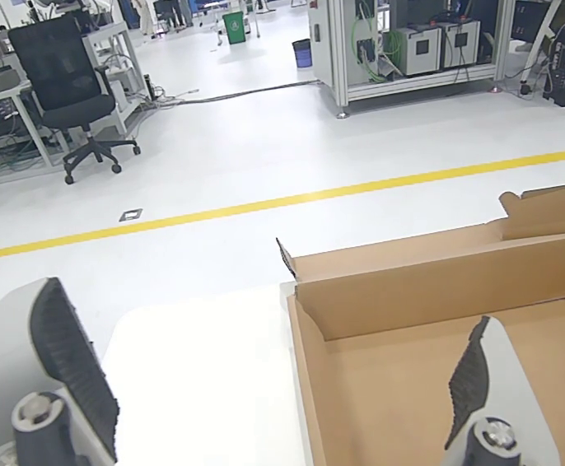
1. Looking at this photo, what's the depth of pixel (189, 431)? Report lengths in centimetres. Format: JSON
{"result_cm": 33.7}
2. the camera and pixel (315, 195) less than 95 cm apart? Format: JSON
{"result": false}
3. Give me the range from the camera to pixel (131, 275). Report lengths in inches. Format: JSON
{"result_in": 71.5}
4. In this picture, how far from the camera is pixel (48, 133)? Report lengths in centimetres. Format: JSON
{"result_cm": 345.4}
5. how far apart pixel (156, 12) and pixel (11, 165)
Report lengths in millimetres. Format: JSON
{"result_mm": 3824}
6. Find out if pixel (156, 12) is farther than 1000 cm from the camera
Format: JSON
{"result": false}
